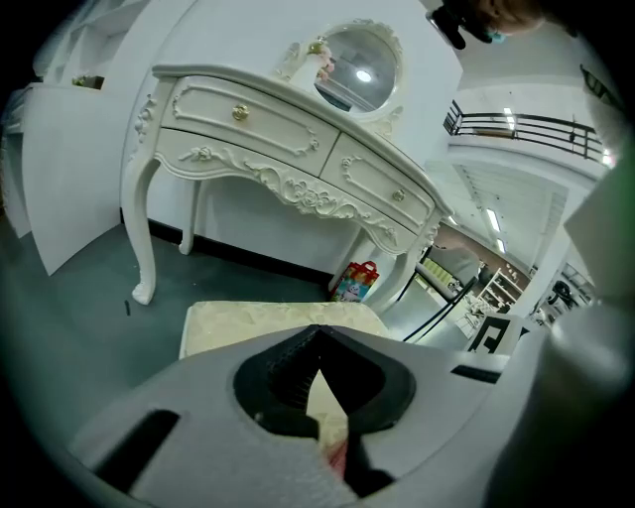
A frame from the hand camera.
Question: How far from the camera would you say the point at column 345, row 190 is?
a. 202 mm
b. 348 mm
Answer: b. 348 mm

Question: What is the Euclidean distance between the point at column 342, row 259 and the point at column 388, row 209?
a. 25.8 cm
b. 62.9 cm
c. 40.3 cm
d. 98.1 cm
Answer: b. 62.9 cm

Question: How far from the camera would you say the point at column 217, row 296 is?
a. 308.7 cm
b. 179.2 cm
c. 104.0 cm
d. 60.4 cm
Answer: d. 60.4 cm

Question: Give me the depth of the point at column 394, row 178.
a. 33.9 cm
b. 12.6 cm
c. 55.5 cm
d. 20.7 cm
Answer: a. 33.9 cm

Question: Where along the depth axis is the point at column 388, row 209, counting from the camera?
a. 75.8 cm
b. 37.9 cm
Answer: b. 37.9 cm

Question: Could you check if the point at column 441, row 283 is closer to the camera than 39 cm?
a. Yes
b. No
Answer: b. No

